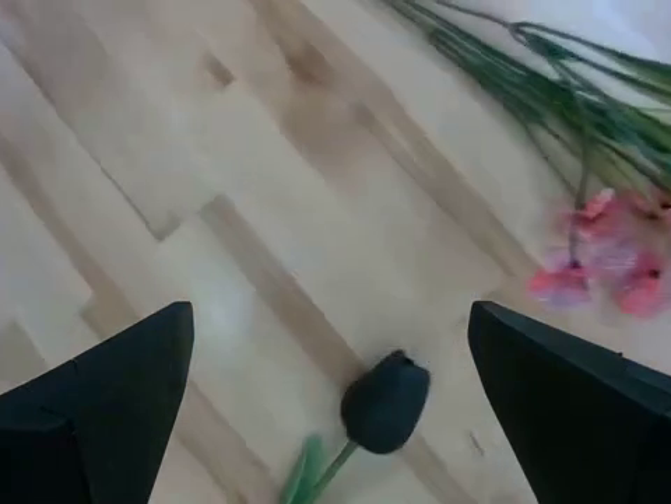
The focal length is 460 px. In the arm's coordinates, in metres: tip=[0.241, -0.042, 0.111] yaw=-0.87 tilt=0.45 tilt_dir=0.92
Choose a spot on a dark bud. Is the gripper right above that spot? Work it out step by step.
Dark bud: at (386, 406)
Spot straight below the gripper: (346, 303)
Offset right in the picture ~ 0.018 m
Offset up in the picture ~ -0.045 m
Picture right, in the arm's axes = (cos(yaw), sin(yaw)) = (cos(-0.87), sin(-0.87)) = (0.645, -0.764)
Picture up, in the arm's axes = (-sin(yaw), cos(yaw)) = (0.764, 0.645)
Move = offset right * picture right + offset up * picture up = 0.018 * (0.645, -0.764) + (-0.045) * (0.764, 0.645) = (-0.023, -0.043) m
New position = tip + move = (0.241, -0.042) + (-0.023, -0.043) = (0.218, -0.085) m
Distance to move = sqrt((-0.023)**2 + (-0.043)**2) = 0.049 m
Lined up (within 0.02 m)? 0.049 >= 0.02, so no
